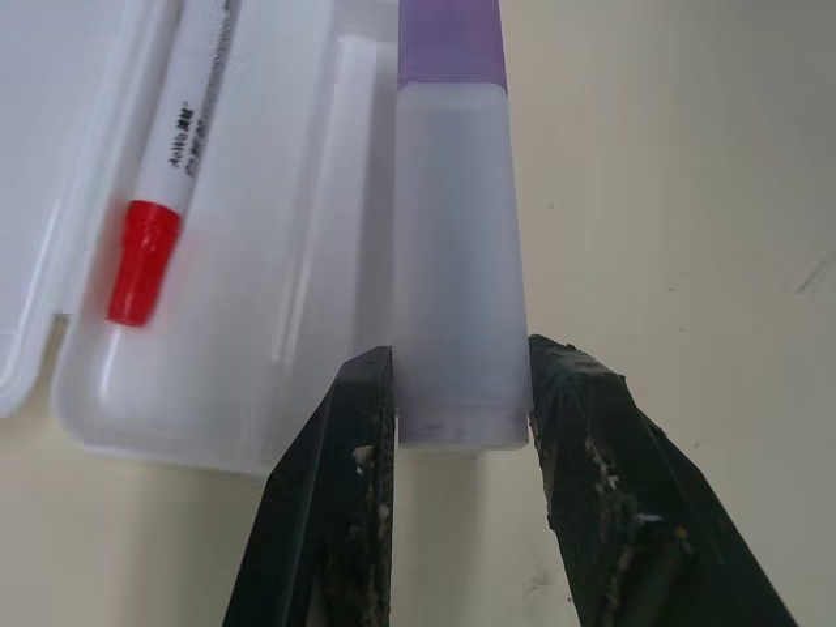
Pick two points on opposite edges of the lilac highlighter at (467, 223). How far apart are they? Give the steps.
Real size ≈ 2.6 cm
Edges: (395, 227), (518, 221)
Size in pixels = √((518 - 395)² + (227 - 221)²) = 123 px
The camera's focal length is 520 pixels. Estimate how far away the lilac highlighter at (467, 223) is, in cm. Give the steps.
Distance from the camera = focal length · real size / size in pixels = 520 · 2.6 / 123 = 11.0 cm
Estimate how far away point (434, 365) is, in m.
0.095
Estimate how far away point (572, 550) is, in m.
0.080
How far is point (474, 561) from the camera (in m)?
0.136
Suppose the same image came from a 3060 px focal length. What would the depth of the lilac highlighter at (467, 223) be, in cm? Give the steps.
Distance from the camera = focal length · real size / size in pixels = 3060 · 2.6 / 123 = 64.7 cm
